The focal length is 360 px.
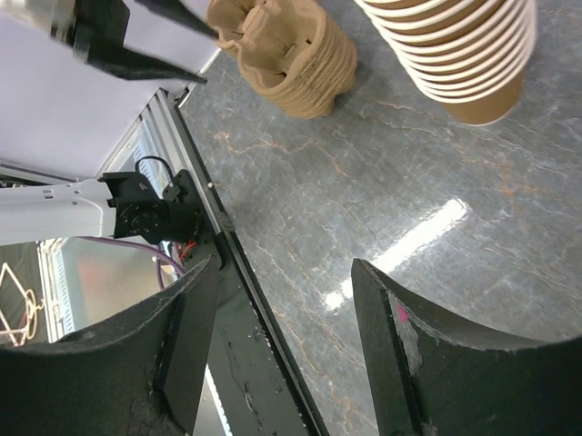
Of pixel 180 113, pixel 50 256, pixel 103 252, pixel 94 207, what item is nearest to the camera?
pixel 94 207

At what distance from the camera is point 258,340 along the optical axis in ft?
1.53

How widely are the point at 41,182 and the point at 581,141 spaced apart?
0.87m

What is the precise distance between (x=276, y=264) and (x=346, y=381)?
0.536 ft

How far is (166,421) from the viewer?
0.09 metres

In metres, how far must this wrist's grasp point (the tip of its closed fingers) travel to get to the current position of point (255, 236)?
0.36

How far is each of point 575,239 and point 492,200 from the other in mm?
70

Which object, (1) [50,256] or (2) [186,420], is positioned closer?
(2) [186,420]

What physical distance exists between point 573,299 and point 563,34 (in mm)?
235

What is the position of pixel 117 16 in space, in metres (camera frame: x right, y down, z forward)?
(-0.142, -0.167, 0.291)

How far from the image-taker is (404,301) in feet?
0.32

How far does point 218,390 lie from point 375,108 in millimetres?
427

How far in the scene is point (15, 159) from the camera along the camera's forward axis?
69.3 cm

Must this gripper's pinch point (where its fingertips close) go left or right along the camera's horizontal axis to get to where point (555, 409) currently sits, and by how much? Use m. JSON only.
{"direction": "right", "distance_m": 0.034}

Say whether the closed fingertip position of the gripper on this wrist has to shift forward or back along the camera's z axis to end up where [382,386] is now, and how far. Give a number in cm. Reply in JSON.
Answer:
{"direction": "back", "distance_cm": 4.4}

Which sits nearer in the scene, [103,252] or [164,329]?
[164,329]

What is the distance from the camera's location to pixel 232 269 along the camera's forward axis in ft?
1.68

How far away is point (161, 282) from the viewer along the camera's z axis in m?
0.60

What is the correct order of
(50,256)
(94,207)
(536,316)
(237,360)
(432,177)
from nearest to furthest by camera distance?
(536,316) → (432,177) → (94,207) → (237,360) → (50,256)

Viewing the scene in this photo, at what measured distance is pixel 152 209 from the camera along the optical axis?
0.47m

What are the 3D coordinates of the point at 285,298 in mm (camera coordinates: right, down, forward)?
(-4, 102, 455)

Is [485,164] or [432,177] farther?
[432,177]

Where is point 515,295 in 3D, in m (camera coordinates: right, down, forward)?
(0.199, 0.068, 0.311)

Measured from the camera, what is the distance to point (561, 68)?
0.32 meters

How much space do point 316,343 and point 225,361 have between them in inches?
6.02

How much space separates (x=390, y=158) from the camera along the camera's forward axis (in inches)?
15.71

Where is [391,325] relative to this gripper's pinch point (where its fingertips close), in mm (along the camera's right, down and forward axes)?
(29, 8, -55)
